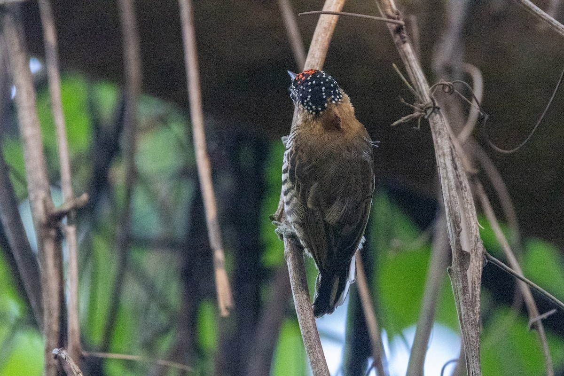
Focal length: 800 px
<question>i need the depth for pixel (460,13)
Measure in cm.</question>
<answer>Approximately 35.4 centimetres.</answer>
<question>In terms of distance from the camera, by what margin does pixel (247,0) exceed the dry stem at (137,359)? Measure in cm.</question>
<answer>It's 7.4 centimetres deeper.</answer>
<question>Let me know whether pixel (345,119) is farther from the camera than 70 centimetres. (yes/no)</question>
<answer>No.</answer>
